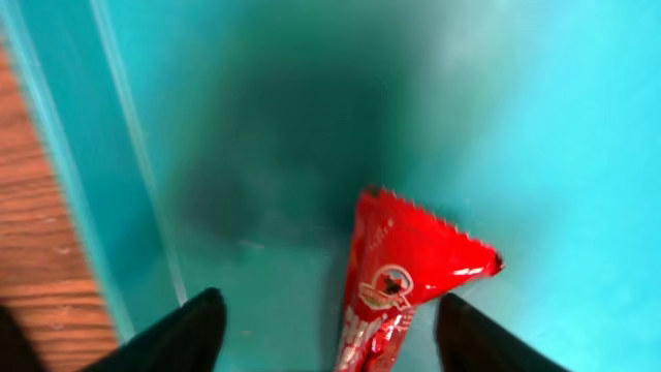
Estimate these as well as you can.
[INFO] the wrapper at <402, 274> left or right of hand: Right.
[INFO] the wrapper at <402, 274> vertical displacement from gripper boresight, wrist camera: 20 millimeters up.
